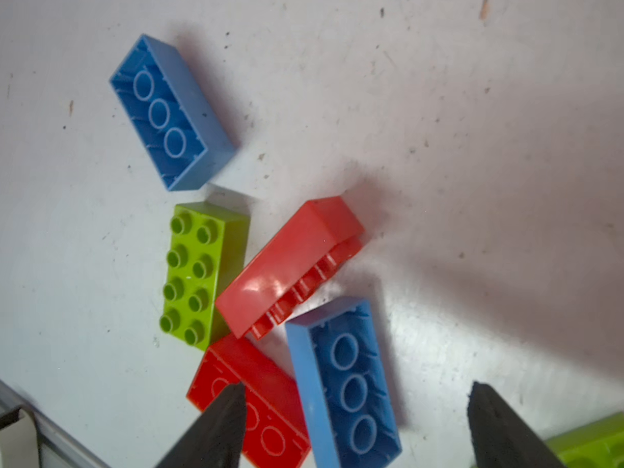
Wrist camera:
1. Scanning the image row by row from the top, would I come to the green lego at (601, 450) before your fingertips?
No.
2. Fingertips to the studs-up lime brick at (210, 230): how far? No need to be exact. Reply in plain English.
About 10 cm from the studs-up lime brick at (210, 230).
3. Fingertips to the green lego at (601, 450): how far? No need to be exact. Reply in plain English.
About 9 cm from the green lego at (601, 450).
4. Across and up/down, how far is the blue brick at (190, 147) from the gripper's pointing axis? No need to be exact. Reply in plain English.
The in-plane displacement from the gripper axis to the blue brick at (190, 147) amounts to 7 cm left and 4 cm up.
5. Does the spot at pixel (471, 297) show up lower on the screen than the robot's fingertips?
No.
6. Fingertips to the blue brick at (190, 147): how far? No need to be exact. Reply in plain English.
About 13 cm from the blue brick at (190, 147).
